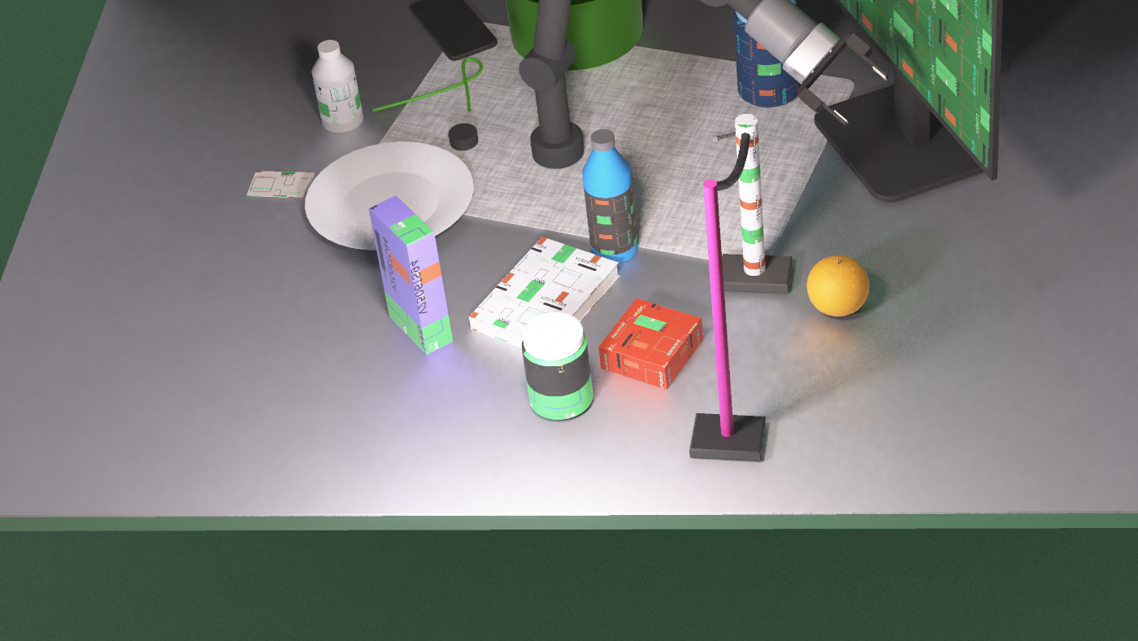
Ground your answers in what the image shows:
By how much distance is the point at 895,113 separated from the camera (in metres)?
3.32

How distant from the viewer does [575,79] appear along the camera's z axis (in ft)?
11.46

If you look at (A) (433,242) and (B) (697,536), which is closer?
(A) (433,242)

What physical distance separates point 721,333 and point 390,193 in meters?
0.70

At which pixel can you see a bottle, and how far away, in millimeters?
[609,200], 3118 millimeters

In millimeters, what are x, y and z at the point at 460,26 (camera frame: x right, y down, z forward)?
(-160, -433, 3603)

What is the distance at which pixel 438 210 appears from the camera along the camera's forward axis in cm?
329.5

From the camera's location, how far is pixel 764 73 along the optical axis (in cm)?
335.7

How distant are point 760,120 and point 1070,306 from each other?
1.822ft

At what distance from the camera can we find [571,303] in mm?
3106

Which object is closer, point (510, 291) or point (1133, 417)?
point (1133, 417)

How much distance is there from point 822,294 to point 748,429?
22.3 cm

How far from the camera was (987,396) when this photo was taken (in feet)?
9.67

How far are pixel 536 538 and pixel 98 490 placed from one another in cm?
106.9

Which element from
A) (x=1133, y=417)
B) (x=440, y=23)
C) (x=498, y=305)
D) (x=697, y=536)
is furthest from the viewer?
(x=697, y=536)

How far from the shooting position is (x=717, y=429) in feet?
9.60

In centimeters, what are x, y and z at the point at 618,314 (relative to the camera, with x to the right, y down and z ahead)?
(6.4, -0.8, 311.8)

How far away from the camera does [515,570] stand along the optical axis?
12.618 ft

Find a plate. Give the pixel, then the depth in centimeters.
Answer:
(382, 178), 336.1 centimeters
